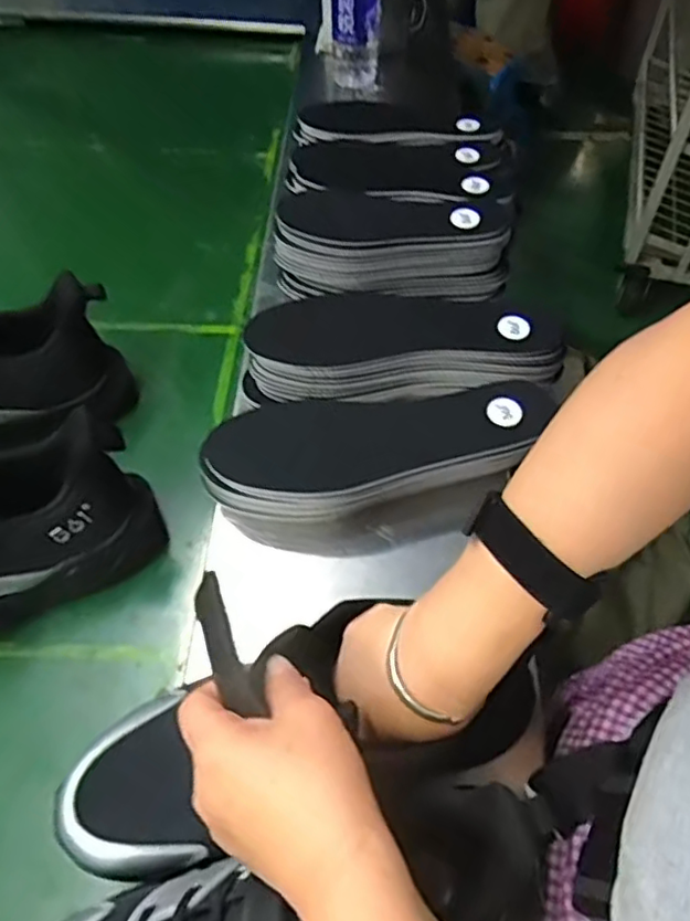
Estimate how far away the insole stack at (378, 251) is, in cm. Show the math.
Edges: (273, 240), (509, 245)
Physical span ≈ 22.9 cm
Span in the image = √((509 - 273)² + (245 - 240)²) = 236 px
Focal length ≈ 670 px
Distance = focal length × physical span / span in the image = 670 × 22.9 / 236 = 65.0 cm
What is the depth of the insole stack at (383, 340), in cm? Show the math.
Edges: (244, 349), (565, 342)
Physical span ≈ 27.9 cm
Span in the image = √((565 - 244)² + (349 - 342)²) = 321 px
Distance = focal length × physical span / span in the image = 670 × 27.9 / 321 = 58.2 cm
